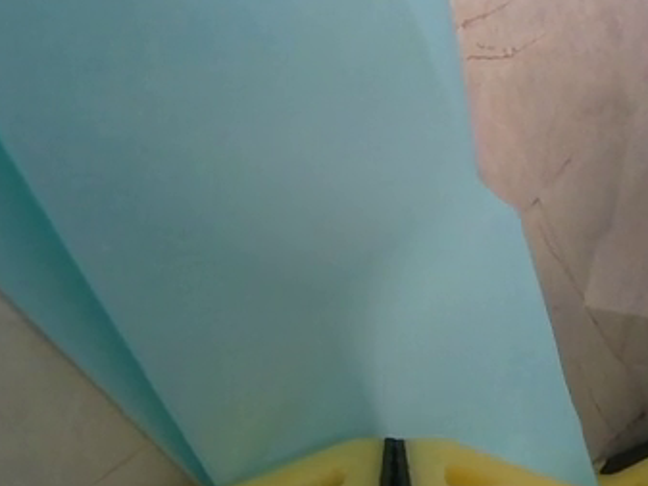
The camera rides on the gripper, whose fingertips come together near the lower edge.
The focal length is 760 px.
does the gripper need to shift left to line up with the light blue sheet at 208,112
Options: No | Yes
Yes
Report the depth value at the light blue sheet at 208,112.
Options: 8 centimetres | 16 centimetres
8 centimetres
